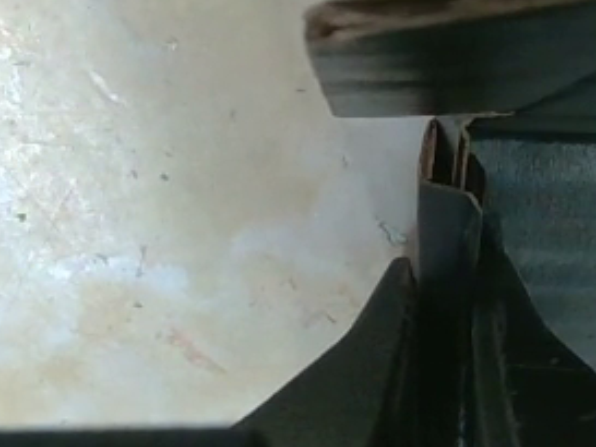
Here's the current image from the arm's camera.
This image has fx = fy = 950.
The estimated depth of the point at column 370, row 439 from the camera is 0.082m.
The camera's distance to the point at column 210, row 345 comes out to 0.161m.
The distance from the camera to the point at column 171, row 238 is 0.152m.
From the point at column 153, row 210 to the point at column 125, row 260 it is 0.010m.
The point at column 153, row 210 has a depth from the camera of 0.151m.
